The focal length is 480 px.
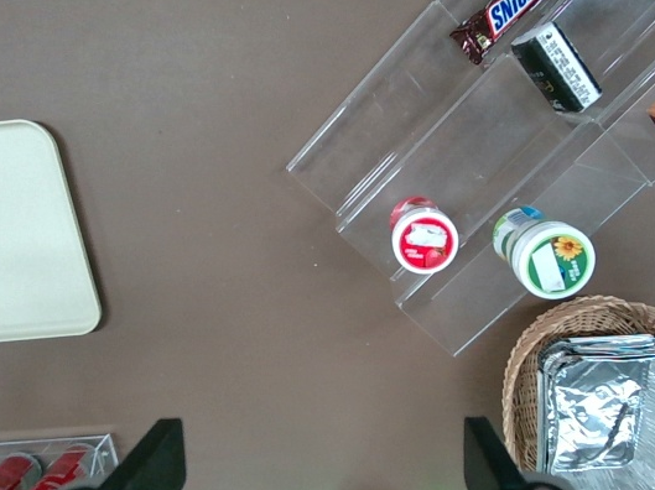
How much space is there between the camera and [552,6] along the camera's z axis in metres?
0.47

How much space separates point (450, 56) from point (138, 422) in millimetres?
616

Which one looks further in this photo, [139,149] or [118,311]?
[118,311]

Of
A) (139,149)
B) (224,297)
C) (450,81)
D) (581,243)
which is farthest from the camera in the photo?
(224,297)

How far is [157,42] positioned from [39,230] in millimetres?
271

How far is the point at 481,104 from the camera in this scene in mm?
461

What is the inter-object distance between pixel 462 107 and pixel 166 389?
1.684ft

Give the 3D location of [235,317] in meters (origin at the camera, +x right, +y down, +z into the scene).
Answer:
(-0.115, 0.092, 0.612)

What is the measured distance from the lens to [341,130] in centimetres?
54.0

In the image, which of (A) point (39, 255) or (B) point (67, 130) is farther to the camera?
(A) point (39, 255)

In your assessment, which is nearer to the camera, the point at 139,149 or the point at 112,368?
the point at 139,149

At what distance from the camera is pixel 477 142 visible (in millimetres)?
467

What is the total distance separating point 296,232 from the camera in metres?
0.58

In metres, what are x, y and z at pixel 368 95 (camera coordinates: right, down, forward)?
(0.046, -0.164, 0.528)

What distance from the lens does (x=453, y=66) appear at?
0.51 meters

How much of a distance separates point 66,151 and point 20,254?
14.7cm

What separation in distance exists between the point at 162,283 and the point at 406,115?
14.15 inches

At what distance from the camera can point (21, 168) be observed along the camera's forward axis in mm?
579

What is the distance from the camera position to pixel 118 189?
579 mm

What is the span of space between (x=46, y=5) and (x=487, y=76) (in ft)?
1.54

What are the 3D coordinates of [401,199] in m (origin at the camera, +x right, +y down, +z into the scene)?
(0.075, -0.045, 0.477)

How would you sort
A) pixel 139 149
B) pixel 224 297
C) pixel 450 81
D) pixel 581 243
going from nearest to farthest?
1. pixel 581 243
2. pixel 450 81
3. pixel 139 149
4. pixel 224 297

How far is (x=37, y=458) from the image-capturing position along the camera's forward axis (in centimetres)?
68.0
